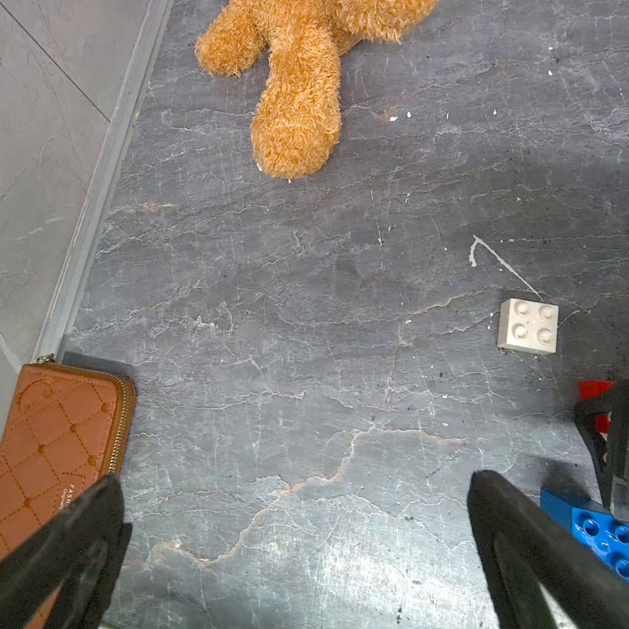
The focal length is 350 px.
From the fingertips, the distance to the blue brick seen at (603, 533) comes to 21.5 centimetres.
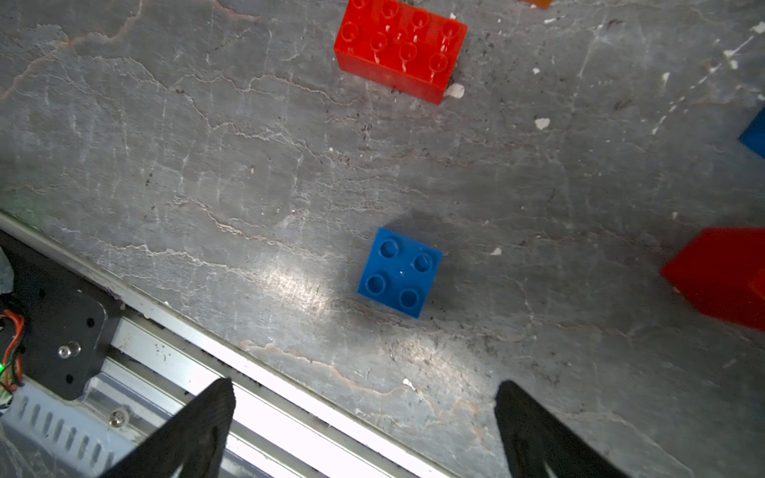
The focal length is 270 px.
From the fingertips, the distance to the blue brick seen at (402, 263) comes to 5.1 centimetres.
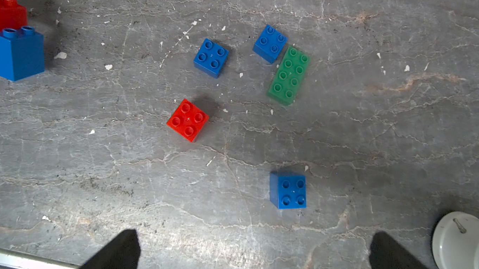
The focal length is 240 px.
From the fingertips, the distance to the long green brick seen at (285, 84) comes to 21.6 centimetres.
